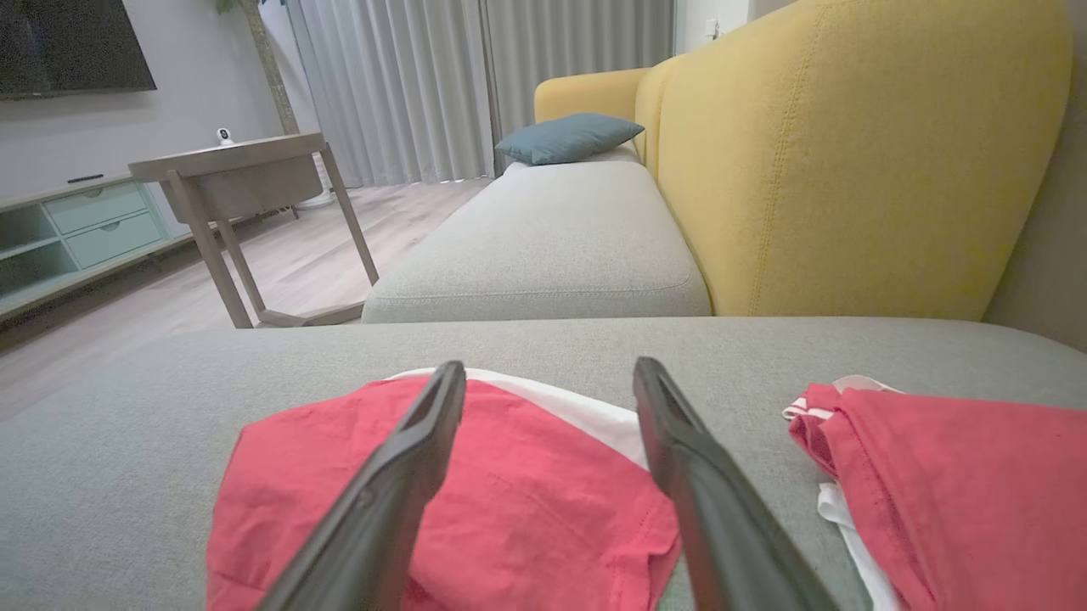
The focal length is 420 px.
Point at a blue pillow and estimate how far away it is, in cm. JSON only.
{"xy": [560, 141], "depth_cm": 158.9}
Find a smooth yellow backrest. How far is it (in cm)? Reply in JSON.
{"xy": [862, 115], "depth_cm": 40.8}
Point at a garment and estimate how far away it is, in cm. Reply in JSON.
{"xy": [549, 529], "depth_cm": 19.3}
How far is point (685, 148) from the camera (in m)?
0.89
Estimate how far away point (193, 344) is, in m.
0.51
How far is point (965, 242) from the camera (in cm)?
44.8
